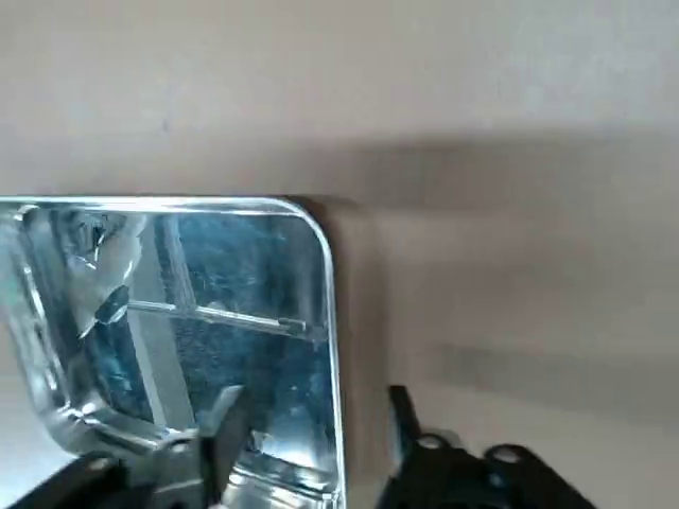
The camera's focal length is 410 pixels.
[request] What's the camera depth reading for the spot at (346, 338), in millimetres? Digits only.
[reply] 217
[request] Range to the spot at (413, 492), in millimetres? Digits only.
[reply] 80
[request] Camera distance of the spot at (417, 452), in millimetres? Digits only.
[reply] 101
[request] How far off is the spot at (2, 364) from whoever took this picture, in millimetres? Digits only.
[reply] 366
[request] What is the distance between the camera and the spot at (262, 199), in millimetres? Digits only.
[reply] 202
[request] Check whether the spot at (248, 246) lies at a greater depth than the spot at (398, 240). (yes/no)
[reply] yes
